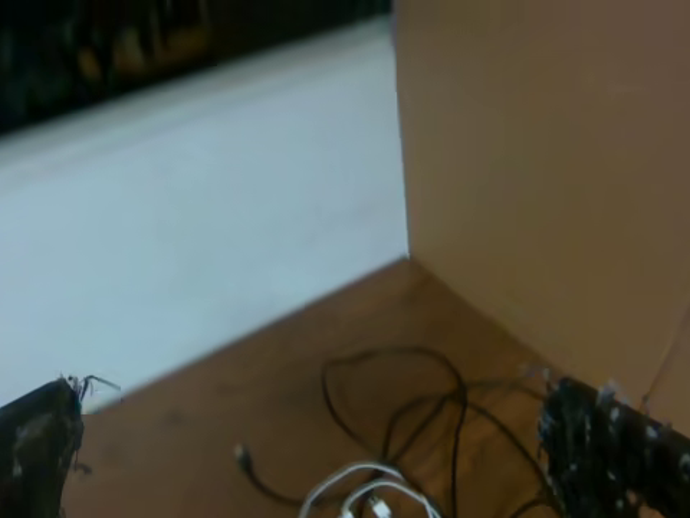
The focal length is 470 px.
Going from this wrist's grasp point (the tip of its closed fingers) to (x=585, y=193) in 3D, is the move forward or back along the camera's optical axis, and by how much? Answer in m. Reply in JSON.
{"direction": "forward", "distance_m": 0.387}

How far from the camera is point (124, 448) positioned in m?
0.599

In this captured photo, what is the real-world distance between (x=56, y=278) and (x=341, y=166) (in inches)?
15.91

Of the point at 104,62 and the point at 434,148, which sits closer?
the point at 104,62

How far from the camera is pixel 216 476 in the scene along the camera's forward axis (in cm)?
55.9

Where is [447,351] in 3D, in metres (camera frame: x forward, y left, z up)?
(0.674, -0.143, -0.131)

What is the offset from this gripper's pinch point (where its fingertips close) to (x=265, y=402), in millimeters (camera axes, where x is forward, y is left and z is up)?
(543, 102, -163)

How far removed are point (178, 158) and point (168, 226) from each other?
8.9cm

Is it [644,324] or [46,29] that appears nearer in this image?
[46,29]

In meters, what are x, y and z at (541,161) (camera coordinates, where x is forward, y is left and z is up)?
(0.509, -0.205, 0.102)

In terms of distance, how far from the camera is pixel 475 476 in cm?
53.5

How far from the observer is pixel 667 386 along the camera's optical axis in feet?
1.646

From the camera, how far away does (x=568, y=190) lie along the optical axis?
49.8 centimetres

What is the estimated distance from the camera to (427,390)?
2.062 feet

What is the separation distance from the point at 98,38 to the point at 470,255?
0.538 m

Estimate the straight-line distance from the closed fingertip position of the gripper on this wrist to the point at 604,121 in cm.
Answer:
44.2

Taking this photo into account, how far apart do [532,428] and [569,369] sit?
0.096 meters

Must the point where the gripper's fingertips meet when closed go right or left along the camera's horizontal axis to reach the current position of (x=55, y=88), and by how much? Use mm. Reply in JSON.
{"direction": "left", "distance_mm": 286}

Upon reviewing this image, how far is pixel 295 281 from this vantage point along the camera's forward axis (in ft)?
2.414

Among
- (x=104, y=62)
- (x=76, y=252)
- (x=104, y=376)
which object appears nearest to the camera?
(x=104, y=62)

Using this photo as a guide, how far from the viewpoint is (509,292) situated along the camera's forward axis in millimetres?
652

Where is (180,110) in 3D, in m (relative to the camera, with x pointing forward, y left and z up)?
(0.520, 0.190, 0.172)

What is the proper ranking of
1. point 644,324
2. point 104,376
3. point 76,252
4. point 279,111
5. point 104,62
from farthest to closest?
point 104,376 > point 279,111 > point 76,252 > point 644,324 > point 104,62

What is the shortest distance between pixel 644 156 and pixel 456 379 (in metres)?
0.348

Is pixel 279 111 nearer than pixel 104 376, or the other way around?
pixel 279 111

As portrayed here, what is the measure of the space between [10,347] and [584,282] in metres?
0.678

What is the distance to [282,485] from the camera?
0.545 metres
